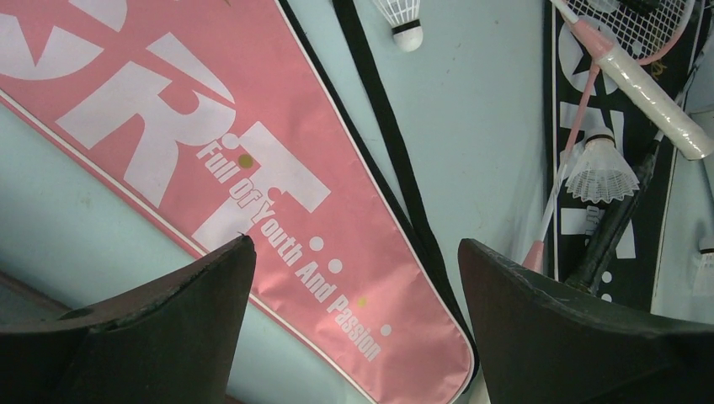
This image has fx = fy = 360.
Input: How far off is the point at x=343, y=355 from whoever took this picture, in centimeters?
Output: 30.4
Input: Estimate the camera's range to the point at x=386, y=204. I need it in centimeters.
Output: 32.1
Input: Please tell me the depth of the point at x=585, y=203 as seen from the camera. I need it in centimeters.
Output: 40.1
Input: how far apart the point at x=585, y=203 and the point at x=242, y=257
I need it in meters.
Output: 0.399
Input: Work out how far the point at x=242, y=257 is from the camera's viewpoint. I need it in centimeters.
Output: 13.3
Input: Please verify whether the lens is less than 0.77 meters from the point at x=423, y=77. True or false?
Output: true
